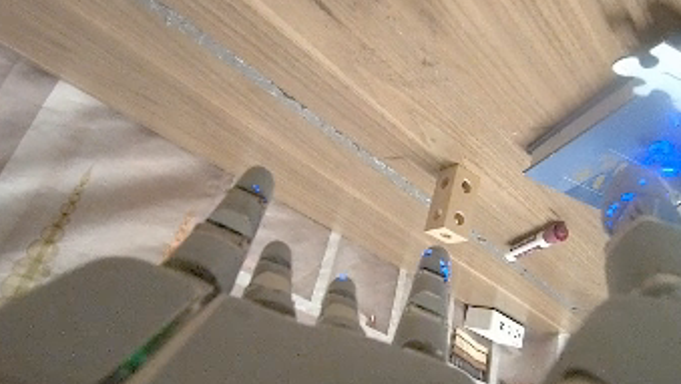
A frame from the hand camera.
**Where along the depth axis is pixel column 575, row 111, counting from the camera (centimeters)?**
about 27.3 centimeters

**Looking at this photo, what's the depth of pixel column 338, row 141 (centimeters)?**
about 43.5 centimeters

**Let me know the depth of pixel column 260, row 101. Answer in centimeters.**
about 41.9 centimeters

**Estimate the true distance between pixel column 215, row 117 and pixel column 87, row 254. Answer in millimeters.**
about 197 millimeters

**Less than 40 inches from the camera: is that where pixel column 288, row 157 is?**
yep

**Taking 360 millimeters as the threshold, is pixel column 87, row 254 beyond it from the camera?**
yep

